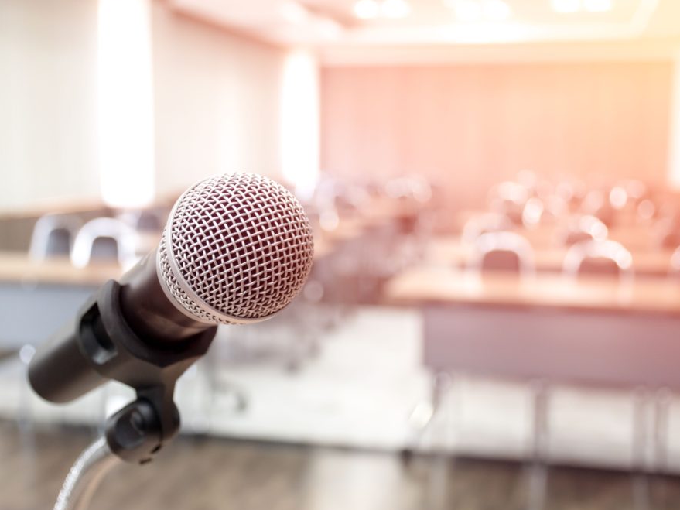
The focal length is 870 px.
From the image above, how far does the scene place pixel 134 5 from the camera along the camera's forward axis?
834cm

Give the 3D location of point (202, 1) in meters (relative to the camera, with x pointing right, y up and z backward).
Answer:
(-1.42, 2.61, -8.95)

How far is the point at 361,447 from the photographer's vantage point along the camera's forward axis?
4292 millimetres

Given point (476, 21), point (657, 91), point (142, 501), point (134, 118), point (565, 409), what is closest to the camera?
point (142, 501)

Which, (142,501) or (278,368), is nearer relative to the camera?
(142,501)

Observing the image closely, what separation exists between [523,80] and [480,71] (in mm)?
742

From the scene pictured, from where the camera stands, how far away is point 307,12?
9.63 meters

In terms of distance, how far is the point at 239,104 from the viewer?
1158 cm

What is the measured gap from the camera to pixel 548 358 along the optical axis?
3745 millimetres

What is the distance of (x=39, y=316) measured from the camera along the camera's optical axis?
13.5 ft

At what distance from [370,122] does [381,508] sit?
40.1 ft

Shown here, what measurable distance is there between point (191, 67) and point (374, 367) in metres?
5.27

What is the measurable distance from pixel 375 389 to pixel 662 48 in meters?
10.2

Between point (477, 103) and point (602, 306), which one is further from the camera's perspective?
point (477, 103)

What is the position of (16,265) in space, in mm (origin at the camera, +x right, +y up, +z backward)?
(-1709, -57, -4576)

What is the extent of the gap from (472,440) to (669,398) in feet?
4.41

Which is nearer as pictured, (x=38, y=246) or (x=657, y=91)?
(x=38, y=246)

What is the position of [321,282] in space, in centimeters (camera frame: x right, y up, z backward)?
(-15, -23, -721)

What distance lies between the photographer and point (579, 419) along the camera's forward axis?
4.80 metres

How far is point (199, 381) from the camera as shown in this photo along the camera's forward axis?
5379mm

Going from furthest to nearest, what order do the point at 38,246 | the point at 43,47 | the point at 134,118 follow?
1. the point at 134,118
2. the point at 43,47
3. the point at 38,246

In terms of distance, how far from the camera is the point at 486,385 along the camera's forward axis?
17.9ft

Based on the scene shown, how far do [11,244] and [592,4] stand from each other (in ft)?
21.1
